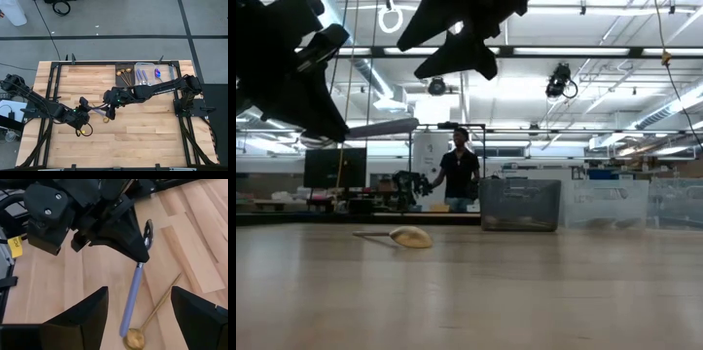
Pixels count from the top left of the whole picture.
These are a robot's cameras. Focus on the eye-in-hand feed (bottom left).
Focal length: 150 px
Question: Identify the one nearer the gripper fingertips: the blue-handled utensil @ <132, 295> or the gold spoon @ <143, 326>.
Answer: blue-handled utensil

